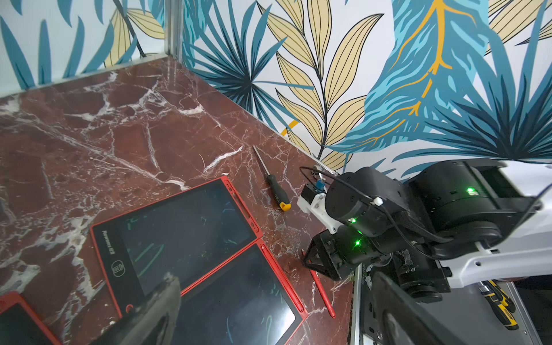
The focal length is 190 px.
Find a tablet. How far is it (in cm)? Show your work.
Location: (185, 234)
Edge pixels: (162, 199), (193, 282)
Size in pixels = sqrt((193 - 162)^2 + (282 - 199)^2) = 89 px
Physical size ≈ 14.0 cm
Depth = focal length * physical size / size in pixels = 190 * 14.0 / 89 = 29.9 cm
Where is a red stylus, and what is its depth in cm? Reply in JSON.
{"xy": [326, 298], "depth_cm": 35.6}
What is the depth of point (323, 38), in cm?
46.9
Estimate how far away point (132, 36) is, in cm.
50.3
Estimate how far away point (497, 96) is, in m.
0.412
